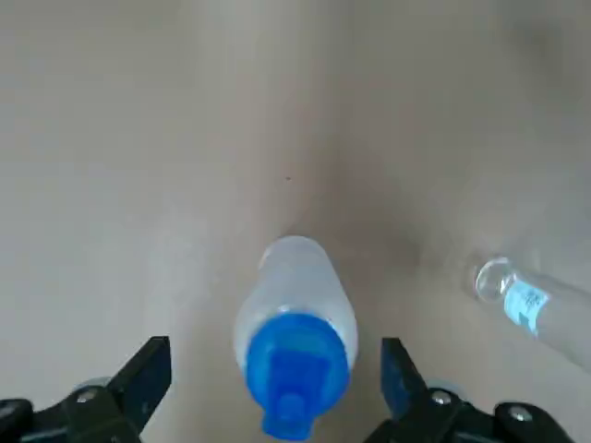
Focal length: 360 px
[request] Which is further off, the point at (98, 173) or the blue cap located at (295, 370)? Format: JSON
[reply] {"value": "point at (98, 173)"}
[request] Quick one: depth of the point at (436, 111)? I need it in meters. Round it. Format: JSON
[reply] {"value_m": 0.42}
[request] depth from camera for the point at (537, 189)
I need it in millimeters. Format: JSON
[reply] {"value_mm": 432}
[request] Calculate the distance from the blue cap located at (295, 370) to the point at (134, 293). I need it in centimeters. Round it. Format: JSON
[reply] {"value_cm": 36}
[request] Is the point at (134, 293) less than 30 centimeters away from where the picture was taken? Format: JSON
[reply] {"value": false}
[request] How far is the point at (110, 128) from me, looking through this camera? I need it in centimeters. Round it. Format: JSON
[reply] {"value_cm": 43}
